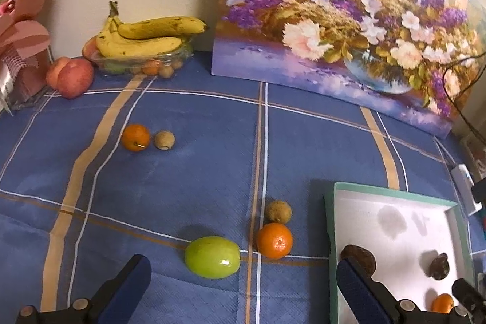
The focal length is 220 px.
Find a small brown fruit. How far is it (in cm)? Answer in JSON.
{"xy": [279, 212], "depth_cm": 22.5}
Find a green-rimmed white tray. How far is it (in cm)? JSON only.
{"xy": [394, 194], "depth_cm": 25.3}
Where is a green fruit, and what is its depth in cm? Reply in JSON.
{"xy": [212, 257], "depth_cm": 18.3}
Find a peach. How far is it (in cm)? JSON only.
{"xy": [70, 77], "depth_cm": 26.6}
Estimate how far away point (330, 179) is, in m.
0.274
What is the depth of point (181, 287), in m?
0.195
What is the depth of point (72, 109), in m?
0.289
